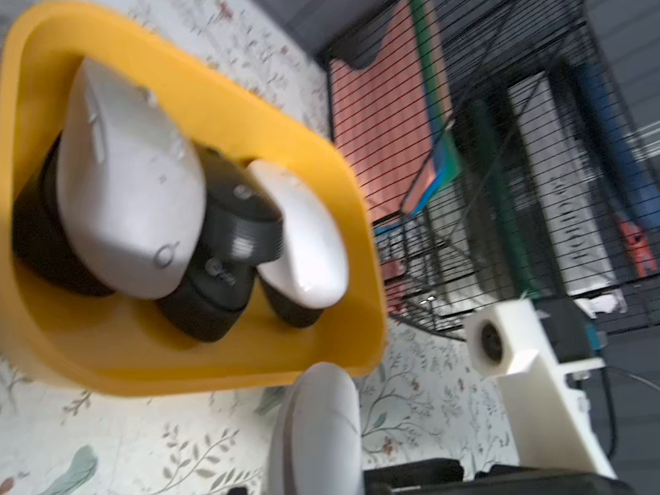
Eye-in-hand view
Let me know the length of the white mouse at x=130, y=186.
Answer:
91 millimetres
